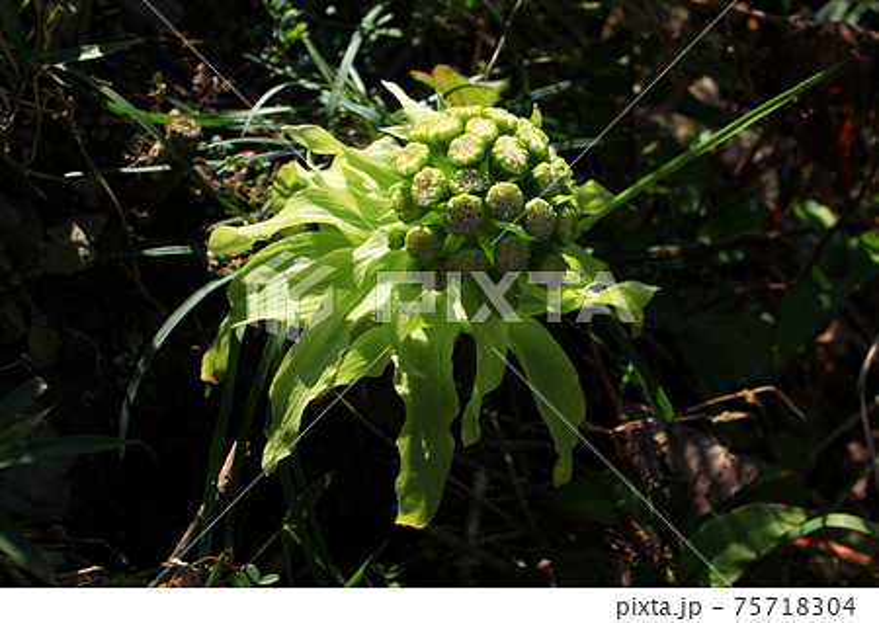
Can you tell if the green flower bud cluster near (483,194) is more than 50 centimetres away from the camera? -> No
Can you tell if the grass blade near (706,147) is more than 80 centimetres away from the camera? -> No
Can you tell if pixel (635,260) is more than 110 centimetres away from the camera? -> No
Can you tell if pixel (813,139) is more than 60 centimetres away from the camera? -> No
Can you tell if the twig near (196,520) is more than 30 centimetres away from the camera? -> Yes
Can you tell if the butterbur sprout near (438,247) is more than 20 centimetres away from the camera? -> Yes
